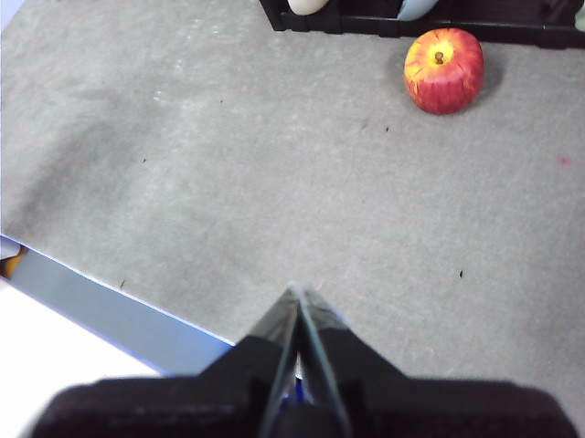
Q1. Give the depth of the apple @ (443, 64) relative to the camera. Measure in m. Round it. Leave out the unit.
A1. 0.36

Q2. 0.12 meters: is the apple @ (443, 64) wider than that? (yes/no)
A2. No.

